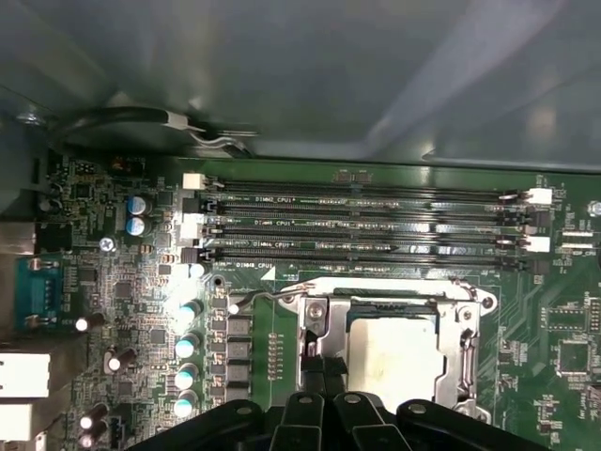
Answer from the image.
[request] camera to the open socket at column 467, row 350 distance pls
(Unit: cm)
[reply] ~17.1 cm
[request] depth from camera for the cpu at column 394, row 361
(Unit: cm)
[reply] ~16.8 cm
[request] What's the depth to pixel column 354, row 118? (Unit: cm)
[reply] ~12.2 cm
